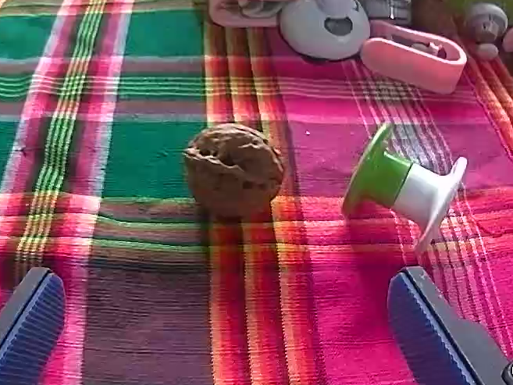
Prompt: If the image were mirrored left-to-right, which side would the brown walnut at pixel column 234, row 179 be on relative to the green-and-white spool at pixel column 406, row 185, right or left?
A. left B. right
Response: B.

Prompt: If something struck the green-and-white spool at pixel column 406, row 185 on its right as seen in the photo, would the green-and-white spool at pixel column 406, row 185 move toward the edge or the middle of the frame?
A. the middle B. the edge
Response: A.

